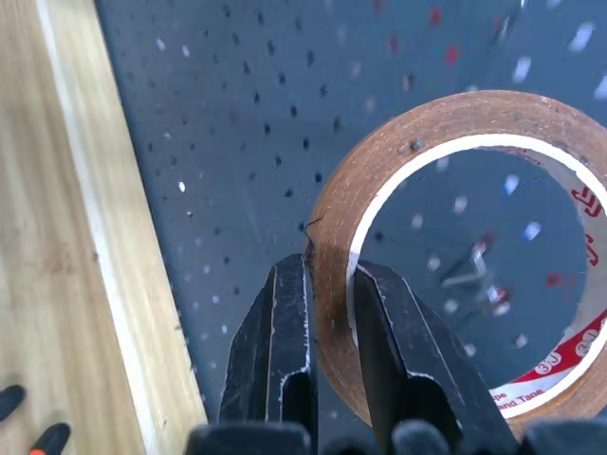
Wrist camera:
1. For this image, determine the depth of the tape at [408, 162]. I need it in centimeters.
9.6cm.
2. I want to know how far pixel [226, 169] is from the camera. I need it in centimeters.
27.7cm.
3. Give me the range from the camera to pixel [16, 329]. I need it in centimeters.
22.3cm.
4. From this vantage point, how far off is pixel [412, 145] (centimeters)?
9.6cm.
